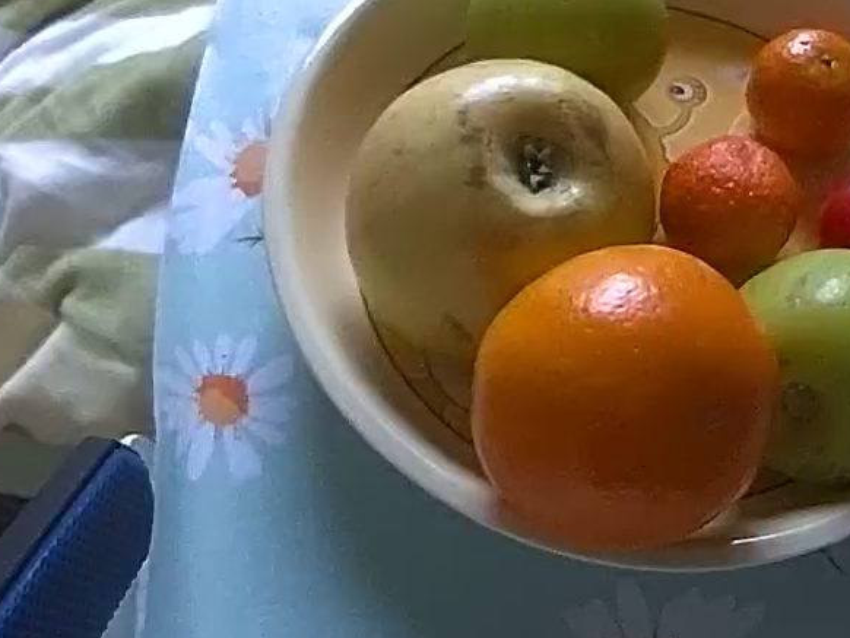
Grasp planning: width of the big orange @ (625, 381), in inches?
About 2.2 in across.
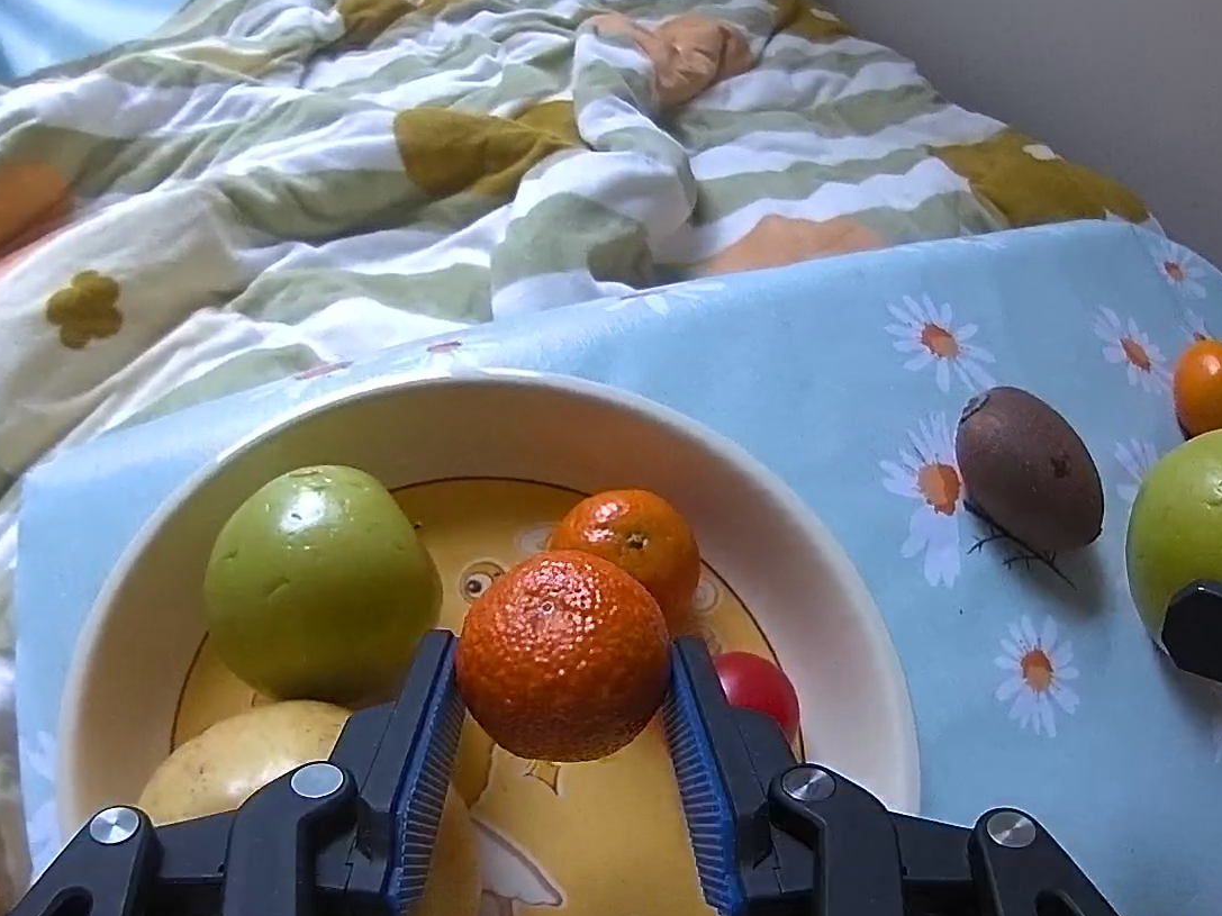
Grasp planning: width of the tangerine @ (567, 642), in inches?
About 1.4 in across.
